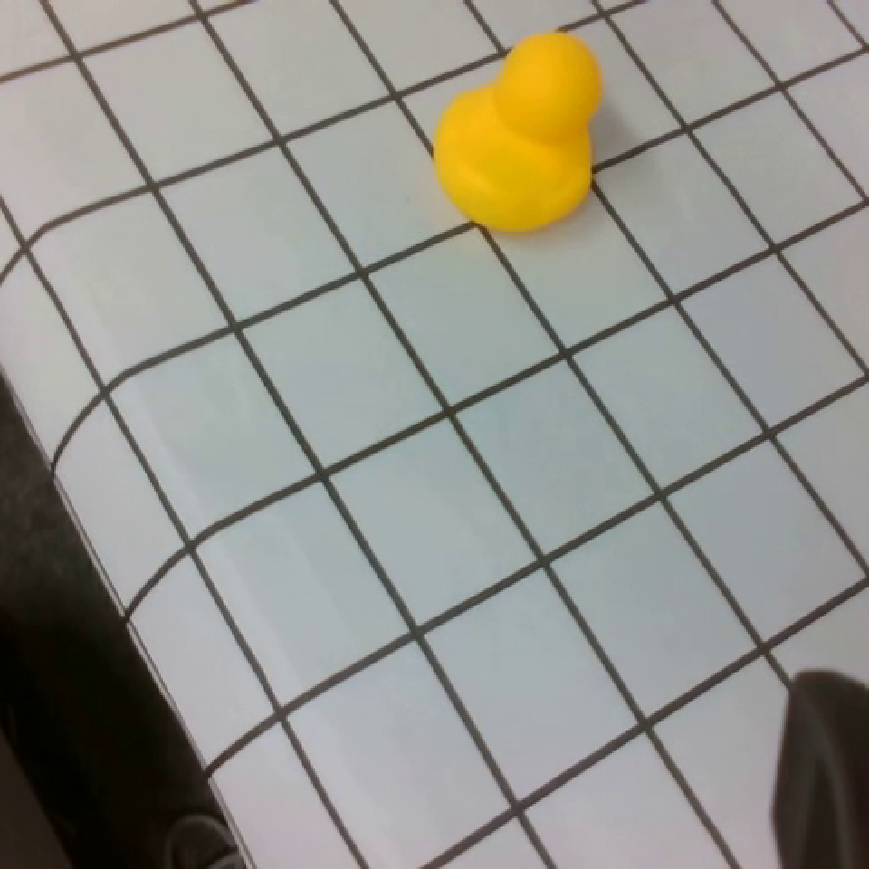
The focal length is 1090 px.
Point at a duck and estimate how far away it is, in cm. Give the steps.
Position in the image: (520, 136)
Endpoints: (505, 230), (526, 41)
Size in the image = sqrt((526 - 505)^2 + (230 - 41)^2) = 190 px
Real size ≈ 5.0 cm
Depth = focal length * real size / size in the image = 1090 * 5.0 / 190 = 28.7 cm
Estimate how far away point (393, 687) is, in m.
0.265
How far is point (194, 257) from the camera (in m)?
0.307
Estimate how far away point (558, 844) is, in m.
0.258
